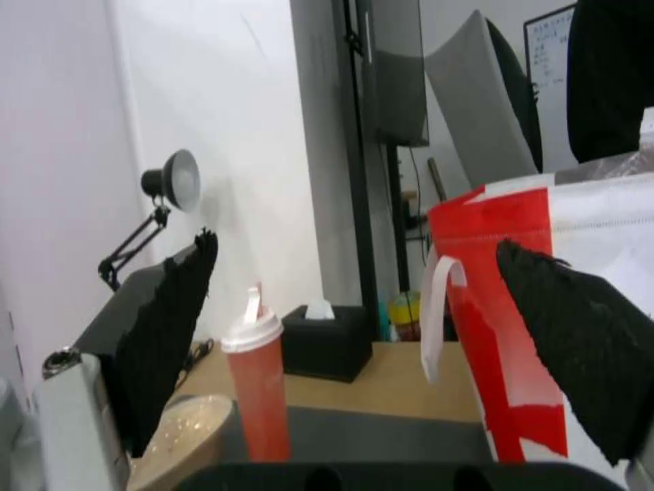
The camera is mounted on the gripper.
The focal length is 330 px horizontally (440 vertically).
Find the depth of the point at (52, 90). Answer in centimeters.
105.9

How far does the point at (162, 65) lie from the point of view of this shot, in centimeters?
107.9

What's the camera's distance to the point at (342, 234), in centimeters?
106.4

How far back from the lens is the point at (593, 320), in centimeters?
7.9

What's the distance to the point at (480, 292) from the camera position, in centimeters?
31.8

